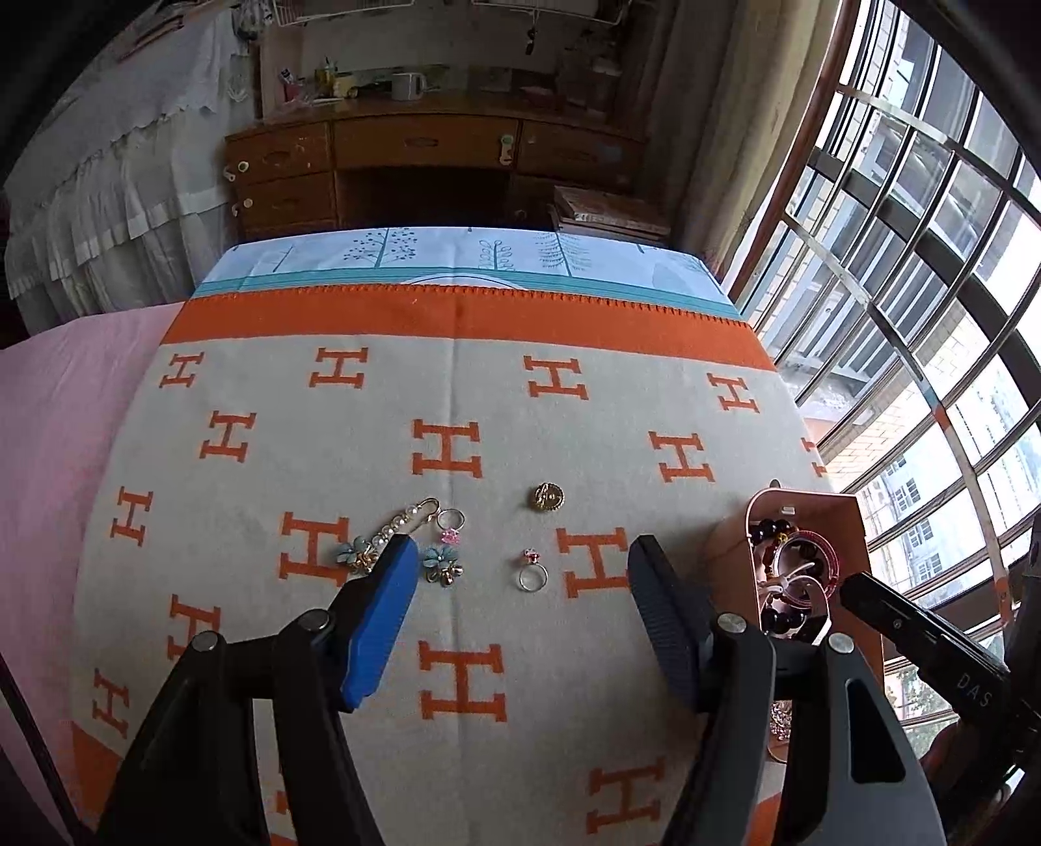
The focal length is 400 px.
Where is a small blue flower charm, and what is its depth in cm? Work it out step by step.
Pixel: (442, 565)
Endpoints: (438, 547), (447, 586)
Apparent size = sqrt((447 - 438)^2 + (586 - 547)^2) = 40 px
True size: about 2.3 cm
Depth = focal length * true size / apparent size = 400 * 2.3 / 40 = 23.0 cm
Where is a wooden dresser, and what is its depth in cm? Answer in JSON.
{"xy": [446, 160], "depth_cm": 85.6}
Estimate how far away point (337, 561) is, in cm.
21.4
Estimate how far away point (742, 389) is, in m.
0.345
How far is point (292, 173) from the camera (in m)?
0.800
